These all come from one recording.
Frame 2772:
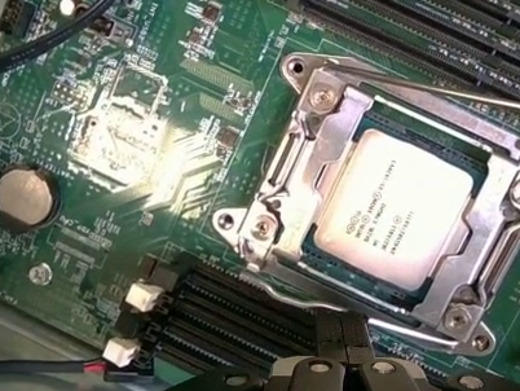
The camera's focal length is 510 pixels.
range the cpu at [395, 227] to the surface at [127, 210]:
9 centimetres
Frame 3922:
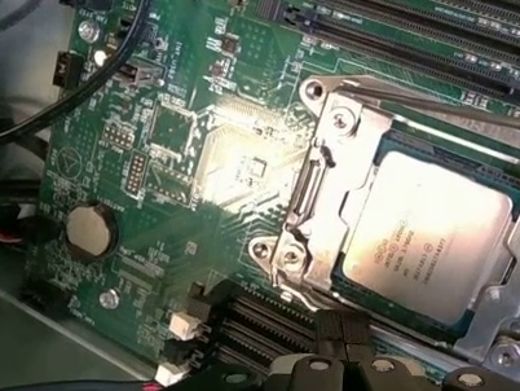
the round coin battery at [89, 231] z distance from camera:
20 centimetres
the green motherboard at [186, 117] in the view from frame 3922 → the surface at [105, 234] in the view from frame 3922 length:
5 centimetres
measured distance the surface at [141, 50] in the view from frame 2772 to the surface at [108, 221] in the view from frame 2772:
6 centimetres
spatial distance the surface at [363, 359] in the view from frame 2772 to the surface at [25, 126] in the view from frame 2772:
14 centimetres
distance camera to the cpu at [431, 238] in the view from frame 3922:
14 centimetres
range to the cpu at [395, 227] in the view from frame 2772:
16 centimetres
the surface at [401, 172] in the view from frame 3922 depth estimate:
14 centimetres
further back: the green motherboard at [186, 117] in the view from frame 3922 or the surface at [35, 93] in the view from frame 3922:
The surface at [35, 93] in the view from frame 3922
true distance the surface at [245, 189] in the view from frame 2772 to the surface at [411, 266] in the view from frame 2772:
6 centimetres
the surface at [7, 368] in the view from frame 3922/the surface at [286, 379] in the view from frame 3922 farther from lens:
The surface at [7, 368] in the view from frame 3922
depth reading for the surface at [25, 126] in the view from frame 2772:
18 centimetres
